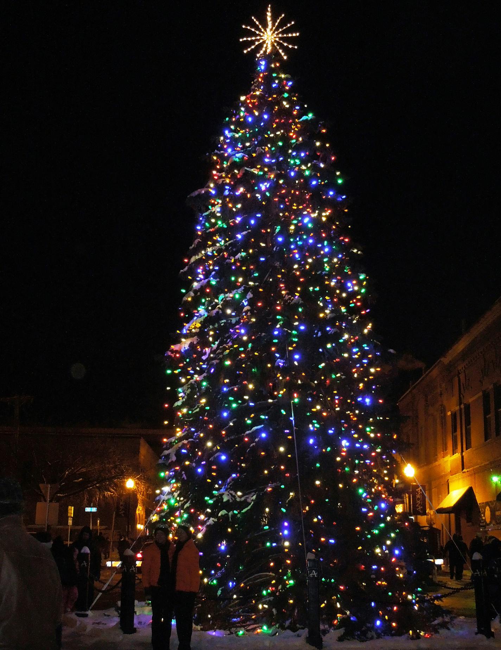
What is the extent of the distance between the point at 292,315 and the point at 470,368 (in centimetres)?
2148

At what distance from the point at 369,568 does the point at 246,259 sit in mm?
5532

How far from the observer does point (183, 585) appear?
9.59 metres

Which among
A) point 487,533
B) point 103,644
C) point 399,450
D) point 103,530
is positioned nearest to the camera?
point 103,644

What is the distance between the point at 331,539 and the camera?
448 inches

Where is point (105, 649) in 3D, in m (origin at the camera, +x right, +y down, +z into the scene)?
(-1.97, 4.42, 10.02)

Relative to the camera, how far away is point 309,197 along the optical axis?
13.5 meters

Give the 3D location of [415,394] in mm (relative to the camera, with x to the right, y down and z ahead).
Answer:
(10003, 4219, 44562)

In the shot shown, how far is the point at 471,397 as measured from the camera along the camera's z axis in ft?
103

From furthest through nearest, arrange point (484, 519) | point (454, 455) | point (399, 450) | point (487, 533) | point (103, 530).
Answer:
point (103, 530)
point (454, 455)
point (484, 519)
point (487, 533)
point (399, 450)

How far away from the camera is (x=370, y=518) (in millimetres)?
11641

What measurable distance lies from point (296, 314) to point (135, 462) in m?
41.3

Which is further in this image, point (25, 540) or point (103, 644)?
point (103, 644)

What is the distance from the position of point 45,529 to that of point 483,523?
57.8ft

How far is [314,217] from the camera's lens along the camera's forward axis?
517 inches

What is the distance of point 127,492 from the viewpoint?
150 ft

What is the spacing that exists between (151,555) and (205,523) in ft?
6.53

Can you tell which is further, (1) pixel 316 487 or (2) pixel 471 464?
(2) pixel 471 464

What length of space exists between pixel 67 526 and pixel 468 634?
3991 cm

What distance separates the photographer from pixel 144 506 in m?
53.5

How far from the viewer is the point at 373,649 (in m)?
10.1

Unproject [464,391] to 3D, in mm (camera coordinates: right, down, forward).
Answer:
(9544, 2975, 32750)

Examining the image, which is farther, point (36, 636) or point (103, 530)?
point (103, 530)
